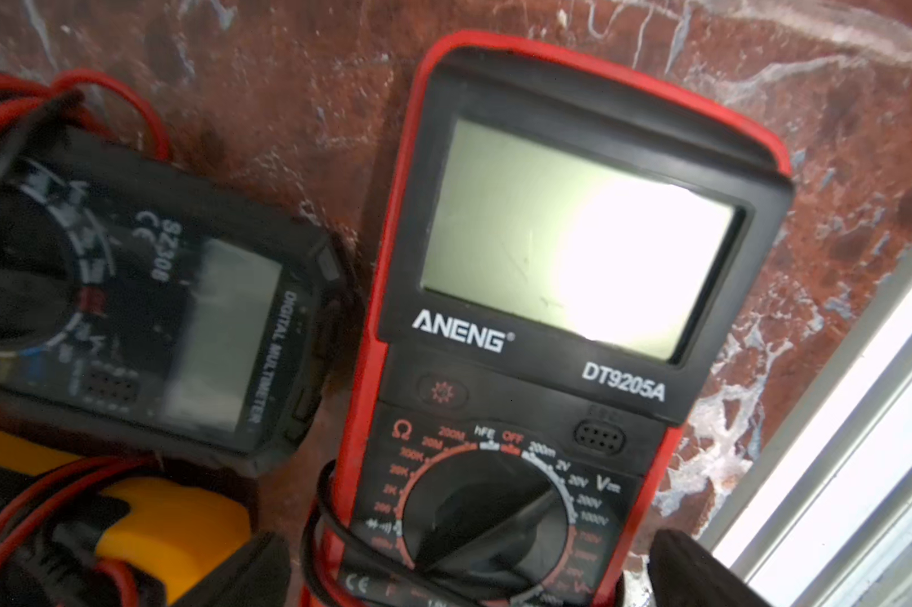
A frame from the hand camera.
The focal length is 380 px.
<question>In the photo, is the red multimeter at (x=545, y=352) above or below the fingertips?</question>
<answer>Above</answer>
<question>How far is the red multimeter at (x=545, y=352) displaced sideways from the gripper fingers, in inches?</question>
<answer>0.7 inches to the right</answer>
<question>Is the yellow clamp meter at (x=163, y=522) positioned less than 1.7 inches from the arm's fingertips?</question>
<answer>No</answer>
